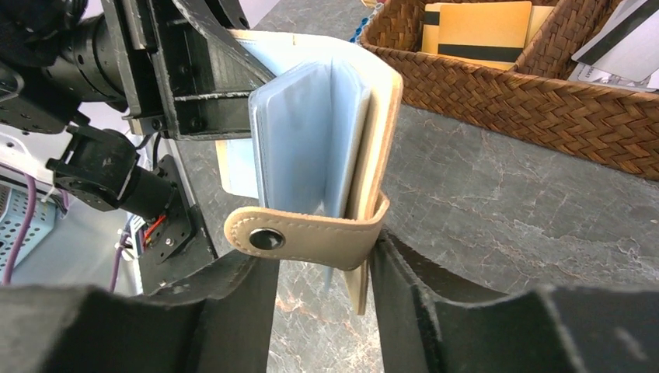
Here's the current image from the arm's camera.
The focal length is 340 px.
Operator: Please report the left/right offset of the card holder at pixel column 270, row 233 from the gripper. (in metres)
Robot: 0.014 m left.
